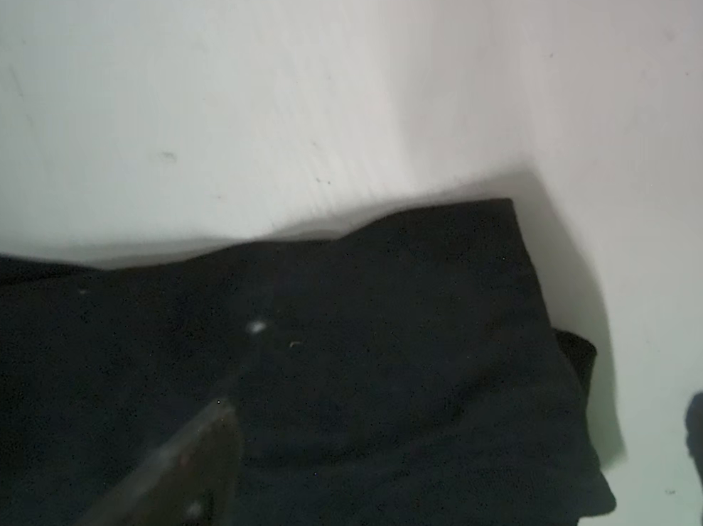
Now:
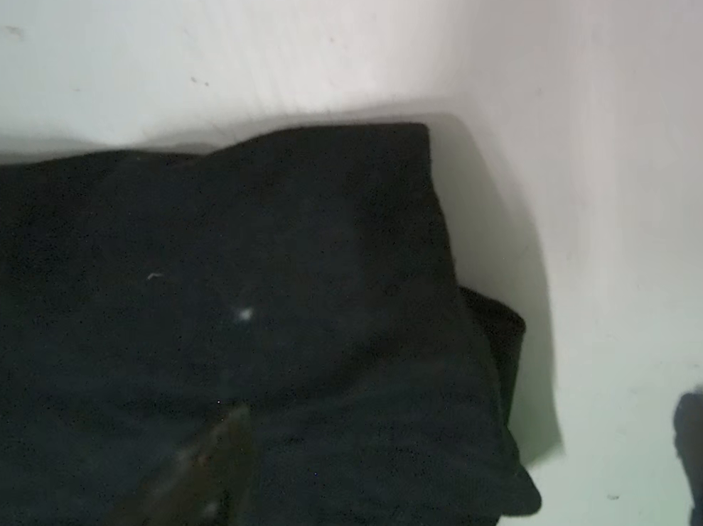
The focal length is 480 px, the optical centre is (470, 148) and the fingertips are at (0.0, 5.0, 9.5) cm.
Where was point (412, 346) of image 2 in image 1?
[511, 378]
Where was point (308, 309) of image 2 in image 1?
[422, 357]
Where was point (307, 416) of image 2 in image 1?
[415, 451]
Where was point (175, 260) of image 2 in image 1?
[310, 328]
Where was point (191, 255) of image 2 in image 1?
[319, 323]
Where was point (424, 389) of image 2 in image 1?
[520, 413]
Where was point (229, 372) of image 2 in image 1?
[350, 419]
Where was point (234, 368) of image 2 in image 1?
[355, 415]
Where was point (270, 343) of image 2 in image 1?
[386, 390]
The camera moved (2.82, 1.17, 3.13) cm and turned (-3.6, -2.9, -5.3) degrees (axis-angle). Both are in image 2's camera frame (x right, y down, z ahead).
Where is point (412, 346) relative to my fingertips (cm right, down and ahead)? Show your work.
In image 1: (511, 378)
Lens distortion: small
With the camera's turn undone = (511, 378) rotated by (3.6, 2.9, 5.3) degrees = (514, 347)
Disparity in x = 514 - 412 = 102 px
Pixels from centre = 514 - 470 = 44 px
Depth = (focal length * move right - pixels from centre * move ahead) / disparity = (480 * 2.82 - 44 * 3.13) / 102 = (1353.6 - 137.72) / 102 = 1215.88 / 102 = 11.9 cm
Right of the camera ≈ -1.4 cm
Down from the camera ≈ 4.6 cm
Offset = (right, down, depth) - fingertips = (-1.4, 4.6, 11.9) - (0.0, 5.0, 9.5) = (-1.4, -0.4, 2.4) cm
Between the fingers? no
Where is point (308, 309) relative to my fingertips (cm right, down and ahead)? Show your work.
In image 1: (422, 357)
Lens distortion: small
With the camera's turn undone = (422, 357) rotated by (3.6, 2.9, 5.3) degrees = (430, 317)
Disparity in x = 430 - 308 = 122 px
Pixels from centre = 430 - 470 = -40 px
Depth = (focal length * move right - pixels from centre * move ahead) / disparity = (480 * 2.82 - (-40) * 3.13) / 122 = (1353.6 - (-125.2)) / 122 = 1478.8 / 122 = 12.1 cm
Right of the camera ≈ -4.1 cm
Down from the camera ≈ 3.8 cm
Offset = (right, down, depth) - fingertips = (-4.1, 3.8, 12.1) - (0.0, 5.0, 9.5) = (-4.1, -1.2, 2.6) cm
Between the fingers? no
